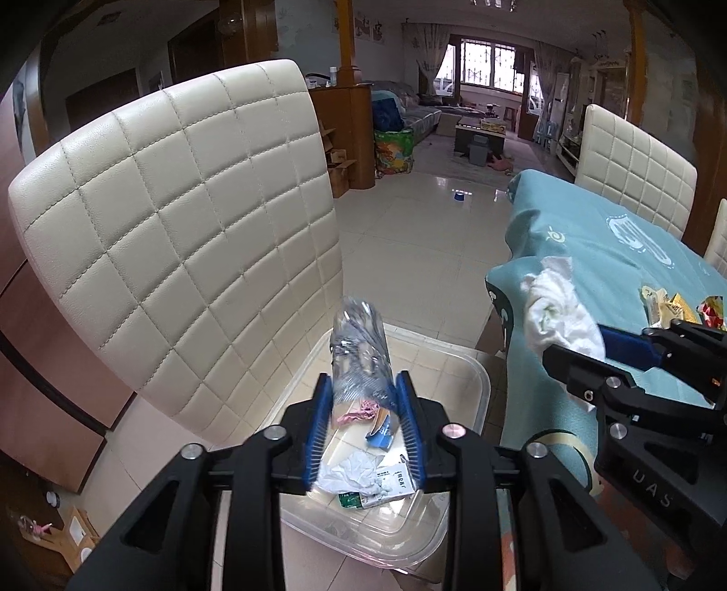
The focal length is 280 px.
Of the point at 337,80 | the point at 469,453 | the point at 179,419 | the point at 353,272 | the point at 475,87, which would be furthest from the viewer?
the point at 475,87

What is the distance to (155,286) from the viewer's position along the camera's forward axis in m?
0.212

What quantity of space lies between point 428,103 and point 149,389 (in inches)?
224.91

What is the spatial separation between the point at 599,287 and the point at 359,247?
4.636 ft

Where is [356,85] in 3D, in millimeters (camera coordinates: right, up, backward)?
(-55, 1607, -1534)

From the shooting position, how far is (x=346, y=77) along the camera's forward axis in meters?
1.515

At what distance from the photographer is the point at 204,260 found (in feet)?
0.860

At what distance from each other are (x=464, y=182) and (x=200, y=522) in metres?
2.637

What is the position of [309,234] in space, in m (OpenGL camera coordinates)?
(-0.080, 0.110, -0.399)

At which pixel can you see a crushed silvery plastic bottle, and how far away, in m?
[361,359], 0.120 m

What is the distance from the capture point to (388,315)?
3.951 feet

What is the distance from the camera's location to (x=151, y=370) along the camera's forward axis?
0.710 ft

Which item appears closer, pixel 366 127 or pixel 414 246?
pixel 414 246

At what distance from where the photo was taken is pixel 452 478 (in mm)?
63

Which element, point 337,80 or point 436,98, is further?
point 436,98

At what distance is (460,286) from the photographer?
1.300 metres

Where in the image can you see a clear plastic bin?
(473,387)

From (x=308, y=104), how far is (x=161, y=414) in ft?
3.910

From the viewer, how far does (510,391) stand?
0.648ft
